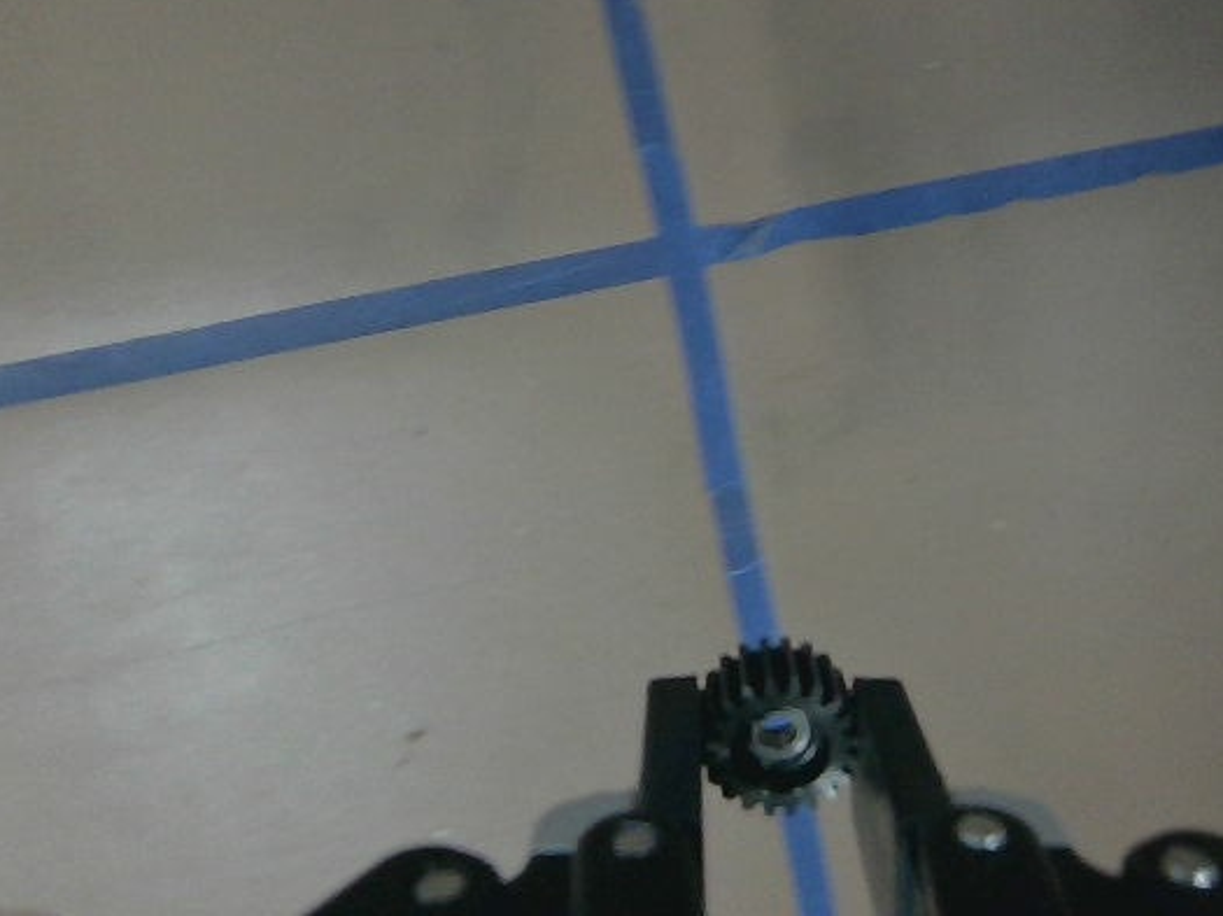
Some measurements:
The estimated width of the small black bearing gear is 2 cm.
